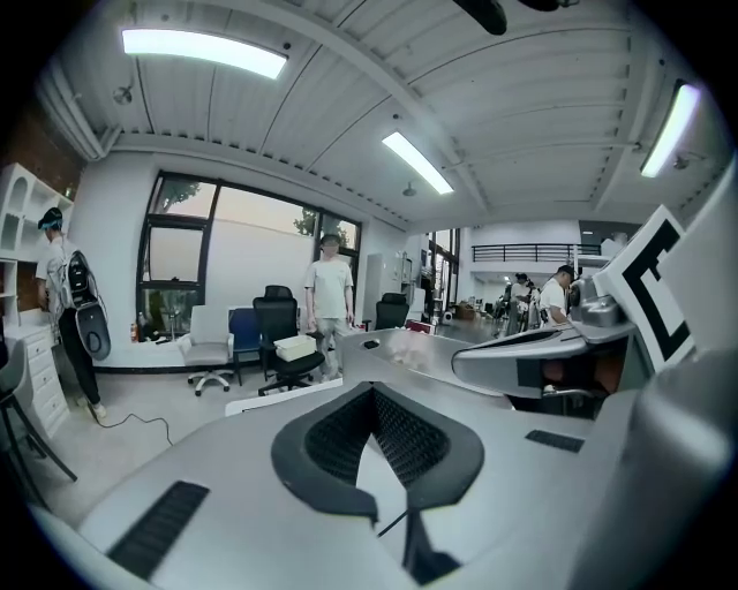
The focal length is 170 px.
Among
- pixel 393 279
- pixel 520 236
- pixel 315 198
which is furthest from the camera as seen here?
pixel 520 236

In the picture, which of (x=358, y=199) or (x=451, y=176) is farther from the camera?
(x=358, y=199)

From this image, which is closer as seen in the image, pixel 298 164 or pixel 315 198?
pixel 298 164

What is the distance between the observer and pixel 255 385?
5.337 ft

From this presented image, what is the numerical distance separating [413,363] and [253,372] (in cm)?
221.1

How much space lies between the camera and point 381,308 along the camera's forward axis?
8.570 feet

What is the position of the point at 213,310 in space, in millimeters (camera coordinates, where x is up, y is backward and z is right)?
(-156, -1639, -1782)

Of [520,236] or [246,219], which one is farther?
[520,236]

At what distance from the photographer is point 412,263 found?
3.587 metres

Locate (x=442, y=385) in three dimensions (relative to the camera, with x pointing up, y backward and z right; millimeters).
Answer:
(-118, -208, 100)

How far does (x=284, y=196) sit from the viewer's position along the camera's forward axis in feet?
7.917

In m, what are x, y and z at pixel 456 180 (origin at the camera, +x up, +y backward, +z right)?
(1.702, -2.091, 1.288)

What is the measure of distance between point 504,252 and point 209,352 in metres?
7.384

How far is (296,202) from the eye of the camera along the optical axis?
256.3 centimetres

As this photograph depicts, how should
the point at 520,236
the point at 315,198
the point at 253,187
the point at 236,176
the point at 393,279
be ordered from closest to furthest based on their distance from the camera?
the point at 236,176 → the point at 253,187 → the point at 315,198 → the point at 393,279 → the point at 520,236

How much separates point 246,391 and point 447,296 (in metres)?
5.808

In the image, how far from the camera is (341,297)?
1.938 meters

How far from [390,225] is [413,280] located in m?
1.314

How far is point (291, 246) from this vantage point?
2.602m

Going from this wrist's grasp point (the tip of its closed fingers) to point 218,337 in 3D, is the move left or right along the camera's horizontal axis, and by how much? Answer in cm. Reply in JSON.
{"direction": "left", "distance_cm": 174.7}

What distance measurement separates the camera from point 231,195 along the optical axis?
6.274 ft

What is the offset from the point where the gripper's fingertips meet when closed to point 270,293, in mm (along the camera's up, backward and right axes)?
(94, -1560, -1011)

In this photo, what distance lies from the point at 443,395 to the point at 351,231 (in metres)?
3.502

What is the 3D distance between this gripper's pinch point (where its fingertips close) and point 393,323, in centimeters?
248.0

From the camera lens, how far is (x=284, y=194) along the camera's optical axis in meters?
2.369

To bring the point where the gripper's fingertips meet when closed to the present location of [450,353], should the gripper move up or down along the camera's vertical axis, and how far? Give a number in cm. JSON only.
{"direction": "down", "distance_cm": 10.0}

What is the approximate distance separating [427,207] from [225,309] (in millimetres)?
3680
